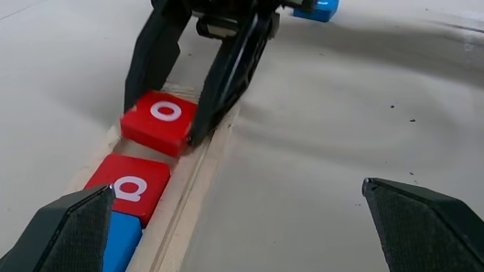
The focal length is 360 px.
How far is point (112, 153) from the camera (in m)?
0.176
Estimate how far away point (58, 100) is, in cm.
21.6
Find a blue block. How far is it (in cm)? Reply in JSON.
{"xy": [123, 237], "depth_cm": 13.6}
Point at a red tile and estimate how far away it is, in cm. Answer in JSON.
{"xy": [158, 123], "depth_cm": 16.7}
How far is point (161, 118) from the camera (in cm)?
16.9
